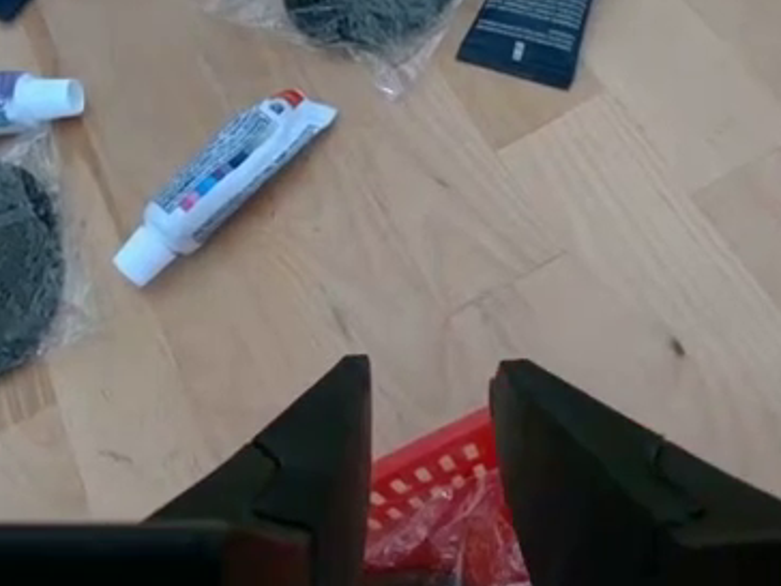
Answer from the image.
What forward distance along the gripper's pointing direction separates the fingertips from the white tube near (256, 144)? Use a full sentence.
The along-axis distance from the fingertips to the white tube near (256, 144) works out to 165 mm.
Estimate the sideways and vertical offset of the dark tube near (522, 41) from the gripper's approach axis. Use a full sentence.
Aligning the claw with the dark tube near (522, 41) in the gripper frame takes 49 mm to the right and 43 mm up.
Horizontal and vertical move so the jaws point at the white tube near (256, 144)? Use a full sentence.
To center the white tube near (256, 144) on the tool axis, the gripper moves 51 mm to the left and 7 mm up.
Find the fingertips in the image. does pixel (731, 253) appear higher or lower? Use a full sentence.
Pixel (731, 253) is higher in the image.
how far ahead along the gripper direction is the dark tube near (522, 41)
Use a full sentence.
For the fingertips to be even with the dark tube near (522, 41), the arm must advance 182 mm.
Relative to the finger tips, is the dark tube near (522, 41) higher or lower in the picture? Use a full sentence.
In the picture, the dark tube near (522, 41) appears higher than the finger tips.
